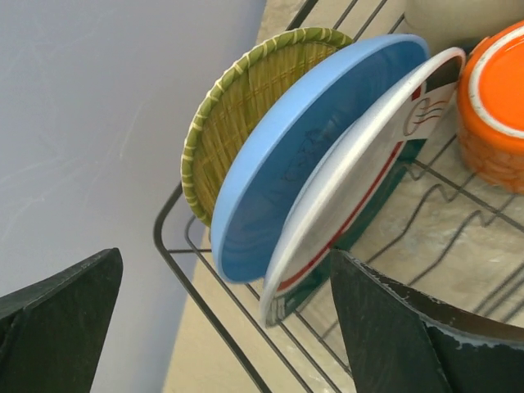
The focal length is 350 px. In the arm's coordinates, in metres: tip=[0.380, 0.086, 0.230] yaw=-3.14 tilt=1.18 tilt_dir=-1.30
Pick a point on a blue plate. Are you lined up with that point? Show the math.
Blue plate: at (337, 90)
Where the gripper would land, going straight down: (361, 277)
Error right in the image: about 0.044 m (measured parallel to the ground, though from here the point appears left of the landing spot)
Error up in the image: about 0.079 m
Image right, in the arm's axes = (cos(yaw), sin(yaw)) = (cos(-3.14), sin(-3.14)) = (-1.000, -0.002)
Image up, in the arm's axes = (-sin(yaw), cos(yaw)) = (0.002, -1.000)
Move = error right * image right + error up * image up = 0.044 * (-1.000, -0.002) + 0.079 * (0.002, -1.000) = (-0.044, -0.079) m
Target = tip + move = (0.380, 0.086) + (-0.044, -0.079) = (0.336, 0.007) m
Length of the move = sqrt((-0.044)^2 + (-0.079)^2) = 0.090 m
Lined up (within 0.02 m)? 0.090 >= 0.02, so no
